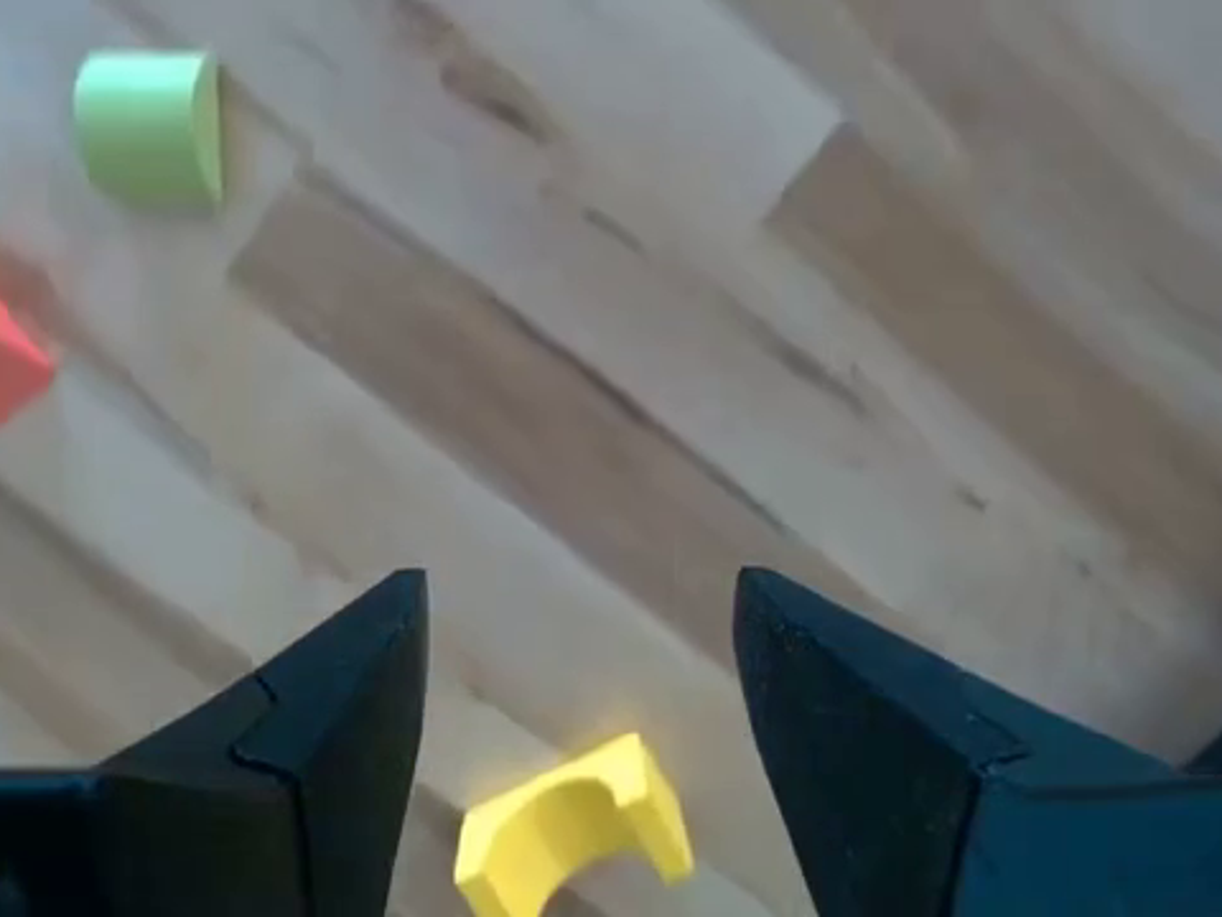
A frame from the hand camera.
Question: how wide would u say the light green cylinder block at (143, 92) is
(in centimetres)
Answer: 3.4 cm

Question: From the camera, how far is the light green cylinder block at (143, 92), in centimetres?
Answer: 19.5 cm

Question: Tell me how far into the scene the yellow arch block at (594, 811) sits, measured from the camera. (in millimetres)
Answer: 245 mm

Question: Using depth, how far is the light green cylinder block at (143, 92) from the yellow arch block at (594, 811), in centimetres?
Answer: 22.8 cm

